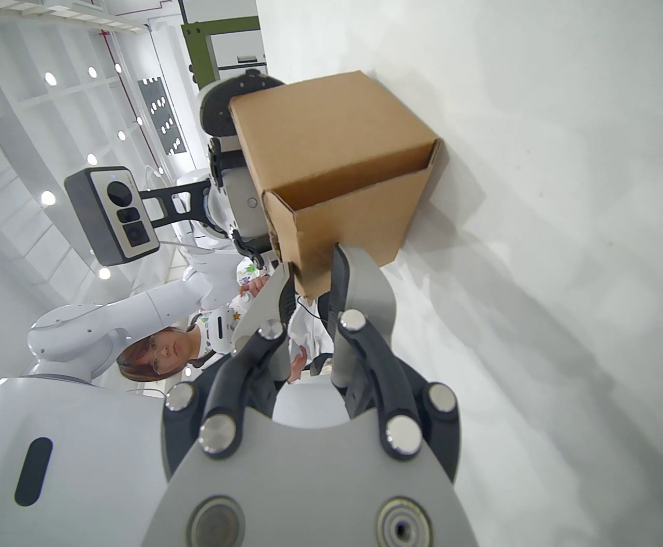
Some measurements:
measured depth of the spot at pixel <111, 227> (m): 0.15
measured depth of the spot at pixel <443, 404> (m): 0.07
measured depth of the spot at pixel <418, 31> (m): 0.10
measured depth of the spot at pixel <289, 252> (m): 0.12
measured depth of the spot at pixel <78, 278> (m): 3.96
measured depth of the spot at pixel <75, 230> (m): 4.00
